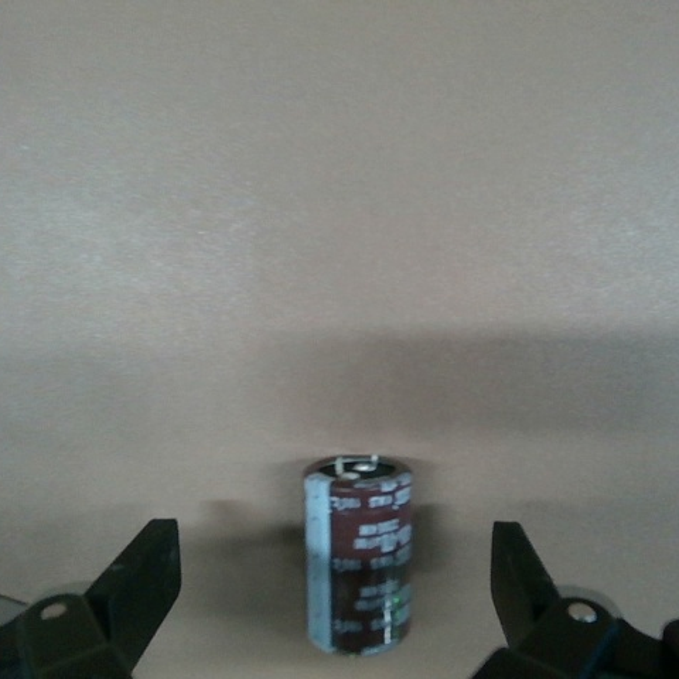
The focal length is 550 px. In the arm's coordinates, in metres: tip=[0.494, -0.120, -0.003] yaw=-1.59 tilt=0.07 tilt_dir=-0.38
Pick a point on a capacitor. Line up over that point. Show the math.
Capacitor: at (357, 494)
Where the gripper would land: (335, 552)
Gap right in the picture ~ 0.008 m
Gap up in the picture ~ 0.025 m
Picture right, in the arm's axes = (cos(yaw), sin(yaw)) = (cos(-1.59), sin(-1.59)) = (-0.019, -1.000)
Picture up, in the arm's axes = (-sin(yaw), cos(yaw)) = (1.000, -0.019)
Move = gap right * picture right + gap up * picture up = 0.008 * (-0.019, -1.000) + 0.025 * (1.000, -0.019) = (0.025, -0.008) m
Target = tip + move = (0.494, -0.120) + (0.025, -0.008) = (0.519, -0.128) m
Distance to move = sqrt(0.025**2 + (-0.008)**2) = 0.026 m
Lined up before the move (within 0.02 m)? 0.026 >= 0.02, so no
